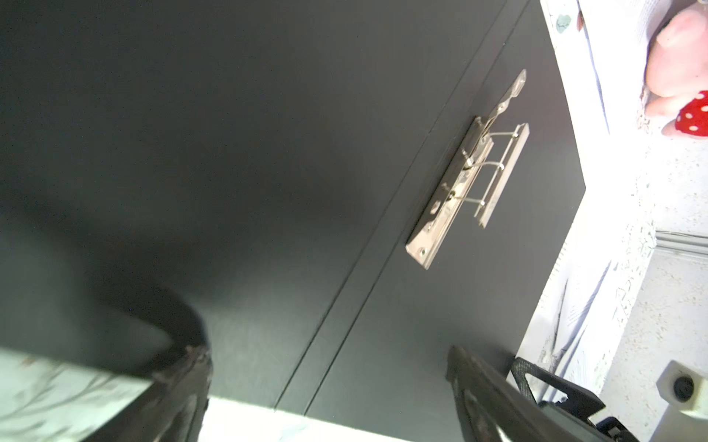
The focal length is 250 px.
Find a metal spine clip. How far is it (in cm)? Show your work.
Location: (448, 197)
Edge pixels: (453, 157), (505, 185)
Size in pixels = √((505 − 453)² + (185 − 157)²) = 59 px
Physical size ≈ 3.5 cm
Distance from the camera = focal length × physical size ÷ size in pixels = 250 × 3.5 ÷ 59 = 14.8 cm
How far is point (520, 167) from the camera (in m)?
0.207
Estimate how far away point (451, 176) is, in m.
0.156
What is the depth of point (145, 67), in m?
0.076
